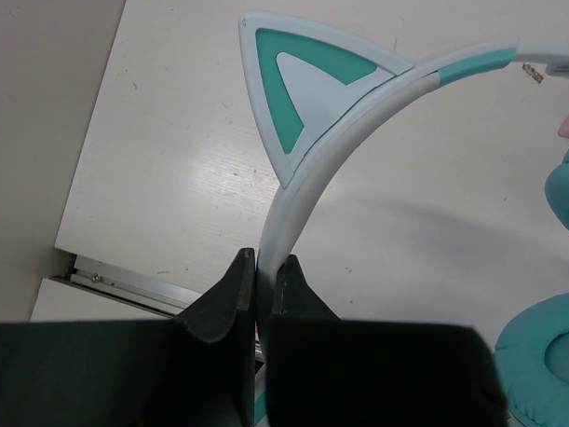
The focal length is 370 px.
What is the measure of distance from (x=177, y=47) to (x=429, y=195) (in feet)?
1.258

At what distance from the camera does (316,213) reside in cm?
46.7

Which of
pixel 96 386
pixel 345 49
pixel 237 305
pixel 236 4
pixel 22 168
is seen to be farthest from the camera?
pixel 236 4

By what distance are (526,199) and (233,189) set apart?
0.368 metres

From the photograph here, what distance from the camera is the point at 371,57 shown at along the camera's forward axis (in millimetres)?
115

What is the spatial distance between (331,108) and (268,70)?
0.023 meters

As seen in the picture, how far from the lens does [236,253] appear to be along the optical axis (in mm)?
473

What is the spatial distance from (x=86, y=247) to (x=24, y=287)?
0.088 m

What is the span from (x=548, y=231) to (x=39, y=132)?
0.624 metres

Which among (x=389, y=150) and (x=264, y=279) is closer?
(x=264, y=279)

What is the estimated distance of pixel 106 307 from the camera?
472 millimetres

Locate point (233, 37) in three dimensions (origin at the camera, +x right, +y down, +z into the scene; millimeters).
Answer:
(-68, -233, 485)

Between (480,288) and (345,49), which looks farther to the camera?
(480,288)

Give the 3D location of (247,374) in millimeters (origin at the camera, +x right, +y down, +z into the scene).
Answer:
(-8, 37, 83)

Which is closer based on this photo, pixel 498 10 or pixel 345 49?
pixel 345 49

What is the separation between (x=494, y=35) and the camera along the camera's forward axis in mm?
461

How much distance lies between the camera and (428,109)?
463mm

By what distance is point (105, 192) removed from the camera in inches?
19.22

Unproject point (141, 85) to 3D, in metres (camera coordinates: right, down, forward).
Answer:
(-0.192, -0.172, 0.490)

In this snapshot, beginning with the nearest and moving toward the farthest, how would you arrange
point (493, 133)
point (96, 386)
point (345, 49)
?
1. point (96, 386)
2. point (345, 49)
3. point (493, 133)

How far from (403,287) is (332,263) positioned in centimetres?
9.3

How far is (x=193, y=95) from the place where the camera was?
1.591ft

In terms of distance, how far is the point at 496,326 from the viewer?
44.4cm
